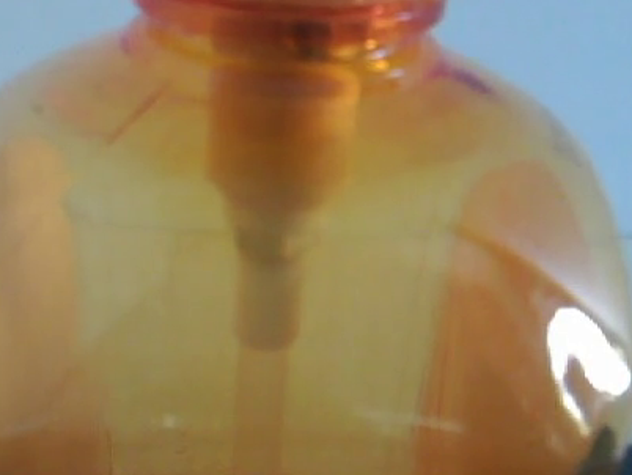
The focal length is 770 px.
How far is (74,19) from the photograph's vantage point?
355mm

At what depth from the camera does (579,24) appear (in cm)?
37.6

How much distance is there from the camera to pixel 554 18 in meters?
0.374

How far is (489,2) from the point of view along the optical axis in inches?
14.56

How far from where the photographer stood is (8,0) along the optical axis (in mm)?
346

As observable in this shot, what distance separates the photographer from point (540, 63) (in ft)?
1.265

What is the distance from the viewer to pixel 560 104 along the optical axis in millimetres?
397

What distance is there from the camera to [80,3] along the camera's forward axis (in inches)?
13.87

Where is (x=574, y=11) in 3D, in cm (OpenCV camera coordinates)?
(12.2, -10.7, 37.2)

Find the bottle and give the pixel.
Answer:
[274,375]
